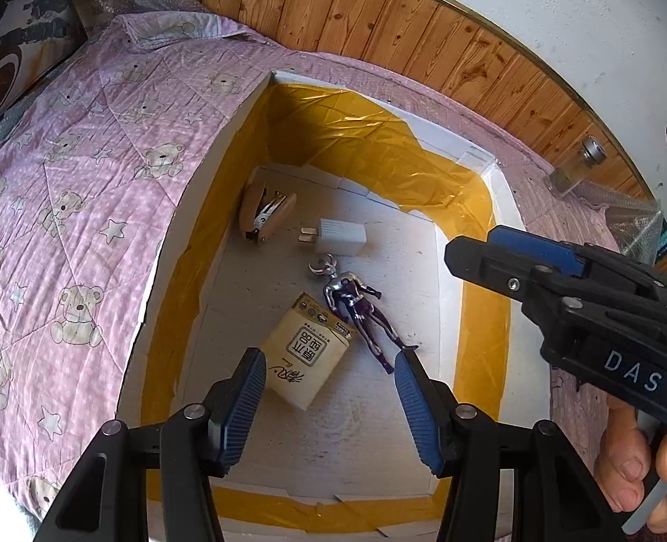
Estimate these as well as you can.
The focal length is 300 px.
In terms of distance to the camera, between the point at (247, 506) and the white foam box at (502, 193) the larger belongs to the white foam box at (502, 193).
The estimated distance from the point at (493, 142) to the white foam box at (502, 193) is 16.5 in.
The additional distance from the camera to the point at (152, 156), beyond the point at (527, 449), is 8.4 in.
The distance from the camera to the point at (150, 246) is 9.0 in.
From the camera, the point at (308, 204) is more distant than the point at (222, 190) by 4.1 in.
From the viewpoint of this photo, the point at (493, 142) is 21.0 in away.
